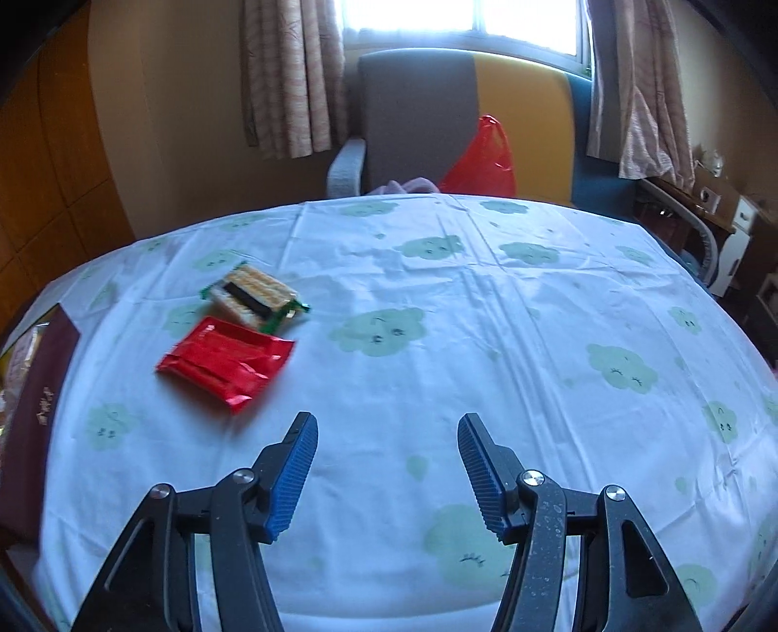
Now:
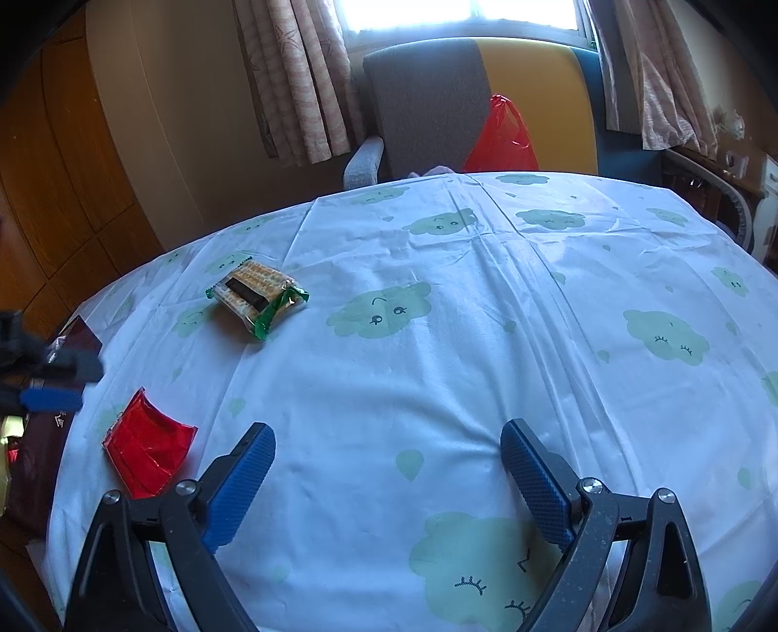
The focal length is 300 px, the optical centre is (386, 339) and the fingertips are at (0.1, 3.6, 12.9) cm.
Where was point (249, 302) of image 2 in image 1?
[256, 311]
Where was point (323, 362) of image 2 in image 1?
[332, 376]
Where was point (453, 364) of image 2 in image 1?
[447, 384]
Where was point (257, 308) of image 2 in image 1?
[264, 318]
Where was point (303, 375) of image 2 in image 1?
[314, 386]
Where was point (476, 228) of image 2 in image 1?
[463, 257]
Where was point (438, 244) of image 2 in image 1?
[429, 269]
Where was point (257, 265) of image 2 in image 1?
[256, 271]
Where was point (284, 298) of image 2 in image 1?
[287, 309]
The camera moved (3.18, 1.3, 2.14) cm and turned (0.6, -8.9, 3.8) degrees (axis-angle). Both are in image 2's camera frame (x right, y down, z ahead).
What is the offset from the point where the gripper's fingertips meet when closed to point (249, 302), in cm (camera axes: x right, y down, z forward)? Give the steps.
Same point in image 1: (256, 311)
Lens distortion: small
With the camera's turn undone = (256, 311) rotated by (-0.6, 8.9, -3.8) degrees = (307, 322)
Shift in x = 307 − 249 = 58 px
Pixels from centre = 307 − 386 = -79 px
Depth = (focal length × move right − pixels from centre × move ahead) ÷ shift = (300 × 3.18 − (-79) × 2.14) ÷ 58 = (954 − (-169.06)) ÷ 58 = 1123.06 ÷ 58 = 19.4 cm
Right of the camera ≈ -9.6 cm
Down from the camera ≈ -2.6 cm
Offset = (right, down, depth) − fingertips = (-9.6, -2.6, 19.4) − (0.1, 3.6, 12.9) = (-9.7, -6.2, 6.5) cm
Between the fingers? no
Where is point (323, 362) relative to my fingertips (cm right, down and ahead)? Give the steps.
Same point in image 1: (332, 376)
Lens distortion: small
With the camera's turn undone = (332, 376) rotated by (-0.6, 8.9, -3.8) degrees = (382, 381)
Shift in x = 382 − 323 = 59 px
Pixels from centre = 382 − 386 = -4 px
Depth = (focal length × move right − pixels from centre × move ahead) ÷ shift = (300 × 3.18 − (-4) × 2.14) ÷ 59 = (954 − (-8.56)) ÷ 59 = 962.56 ÷ 59 = 16.3 cm
Right of the camera = (x − centre x) × depth ÷ focal length = (323 − 386) × 16.3 ÷ 300 = -3.4 cm
Down from the camera = (y − centre y) × depth ÷ focal length = (362 − 339) × 16.3 ÷ 300 = 1.2 cm
Offset = (right, down, depth) − fingertips = (-3.4, 1.2, 16.3) − (0.1, 3.6, 12.9) = (-3.5, -2.4, 3.4) cm
Between the fingers? no
